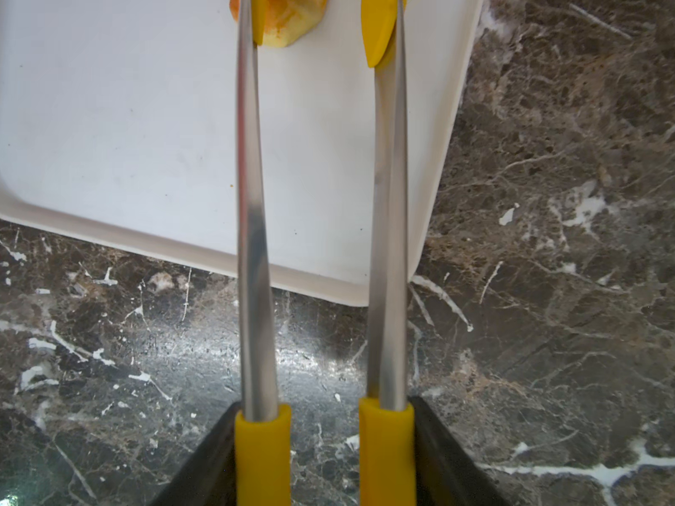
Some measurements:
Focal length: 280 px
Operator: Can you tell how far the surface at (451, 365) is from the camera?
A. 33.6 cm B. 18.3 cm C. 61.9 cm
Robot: B. 18.3 cm
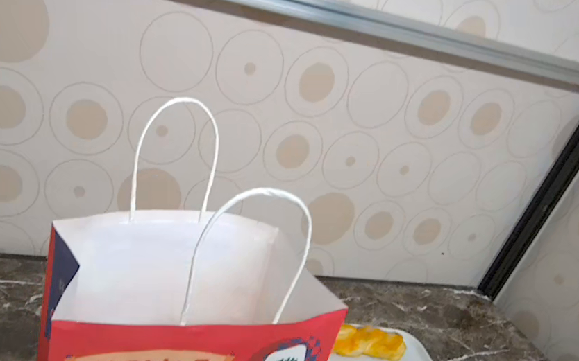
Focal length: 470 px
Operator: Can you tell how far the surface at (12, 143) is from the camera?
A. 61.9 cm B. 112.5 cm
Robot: A. 61.9 cm
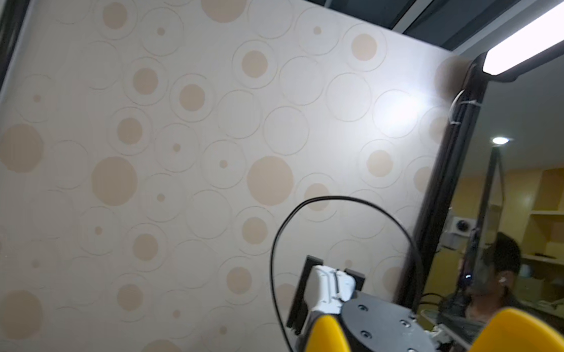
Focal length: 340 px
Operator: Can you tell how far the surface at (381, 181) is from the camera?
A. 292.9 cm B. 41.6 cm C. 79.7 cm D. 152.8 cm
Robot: C. 79.7 cm
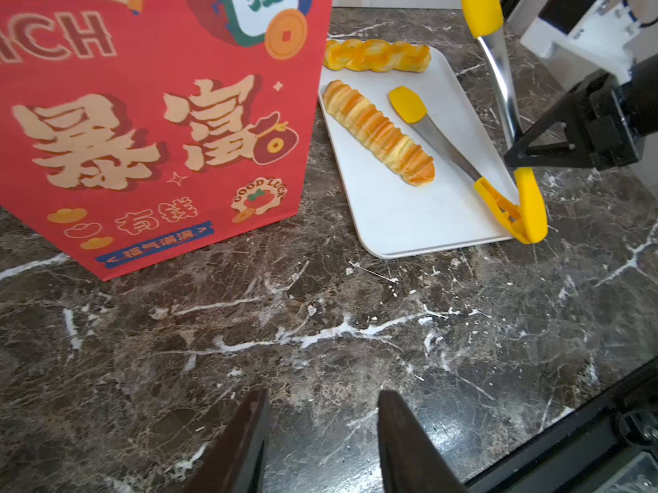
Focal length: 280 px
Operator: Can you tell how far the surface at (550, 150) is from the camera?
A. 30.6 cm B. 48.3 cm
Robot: A. 30.6 cm
